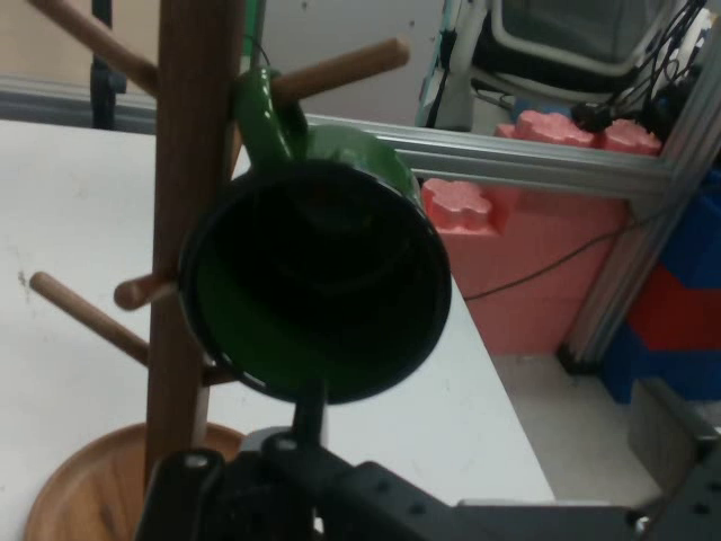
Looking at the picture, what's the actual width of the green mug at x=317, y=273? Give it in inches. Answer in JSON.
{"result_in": 3.2}
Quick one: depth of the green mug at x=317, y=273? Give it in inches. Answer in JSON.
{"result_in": 12.2}
